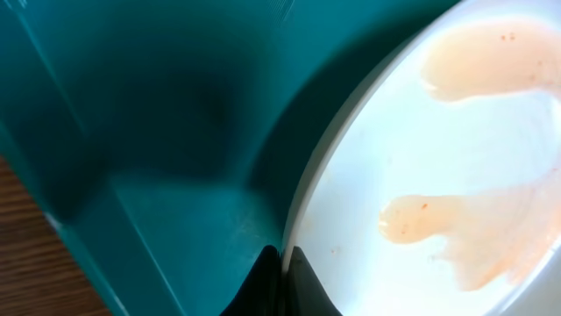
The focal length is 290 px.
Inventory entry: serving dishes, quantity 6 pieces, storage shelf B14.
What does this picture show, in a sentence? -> It shows a close-up of a black gripper at the edge of a stained white dish, against a teal tray-like surface.
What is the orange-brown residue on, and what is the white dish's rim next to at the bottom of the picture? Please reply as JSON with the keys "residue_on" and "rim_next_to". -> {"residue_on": "white dish", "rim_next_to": "black gripper tip"}
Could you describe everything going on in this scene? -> A white, rounded dish with patches of orange-brown liquid or residue fills the right side, with a dark gripper tip at its rim. Behind it is a teal surface that looks like a tray, with lines or ridges along its left side. A bit of dark brown, wood-like surface shows in the lower left corner.
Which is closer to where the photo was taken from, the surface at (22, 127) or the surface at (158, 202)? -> surface at (22, 127)
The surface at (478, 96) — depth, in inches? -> 4.0
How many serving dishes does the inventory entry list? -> The entry lists 6 pieces.
